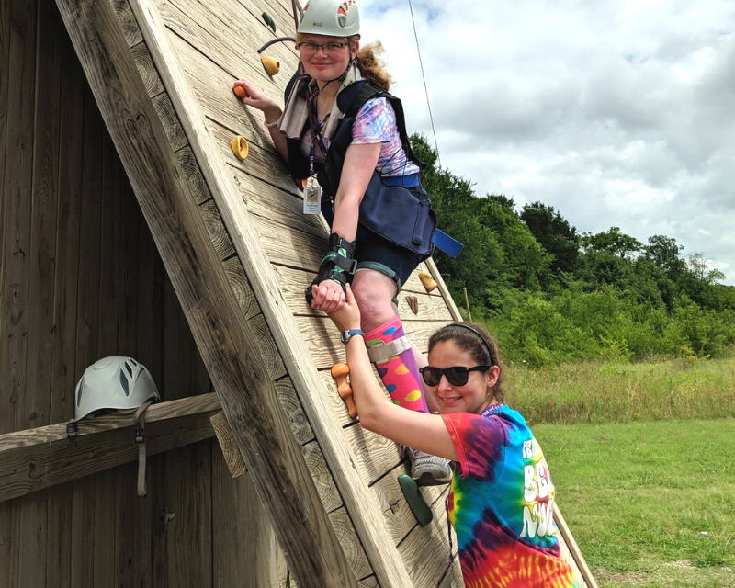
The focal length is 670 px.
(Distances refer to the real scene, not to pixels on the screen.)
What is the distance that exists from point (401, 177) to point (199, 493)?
2405 mm

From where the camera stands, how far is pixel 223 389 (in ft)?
7.37

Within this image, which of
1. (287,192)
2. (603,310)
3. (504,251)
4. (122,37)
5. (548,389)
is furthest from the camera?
(504,251)

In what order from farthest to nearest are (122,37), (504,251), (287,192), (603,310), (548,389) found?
(504,251)
(603,310)
(548,389)
(287,192)
(122,37)

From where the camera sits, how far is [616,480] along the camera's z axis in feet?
24.9

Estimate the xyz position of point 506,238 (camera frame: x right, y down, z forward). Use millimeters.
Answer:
(8097, -3234, 38812)

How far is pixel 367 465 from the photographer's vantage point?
225 centimetres

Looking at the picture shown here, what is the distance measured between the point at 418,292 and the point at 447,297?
0.53m

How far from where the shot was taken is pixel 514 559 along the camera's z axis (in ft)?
6.42

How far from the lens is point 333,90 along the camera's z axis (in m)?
2.79

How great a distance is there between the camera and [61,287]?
10.2 feet

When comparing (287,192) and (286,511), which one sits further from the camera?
(287,192)

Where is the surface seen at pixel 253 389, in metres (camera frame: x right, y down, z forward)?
(-0.38, 0.31, 2.20)

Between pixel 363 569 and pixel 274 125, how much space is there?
80.8 inches

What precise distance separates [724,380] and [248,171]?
12.5 meters

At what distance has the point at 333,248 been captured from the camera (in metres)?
2.43

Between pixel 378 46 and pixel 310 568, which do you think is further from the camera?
pixel 378 46

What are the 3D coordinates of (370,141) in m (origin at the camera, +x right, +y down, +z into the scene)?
(0.01, -0.59, 2.58)

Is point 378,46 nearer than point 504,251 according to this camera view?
Yes

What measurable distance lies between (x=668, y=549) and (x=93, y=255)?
15.8 ft

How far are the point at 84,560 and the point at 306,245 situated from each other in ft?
5.91

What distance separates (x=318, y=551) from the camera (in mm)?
2068

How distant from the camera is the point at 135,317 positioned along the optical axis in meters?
3.60
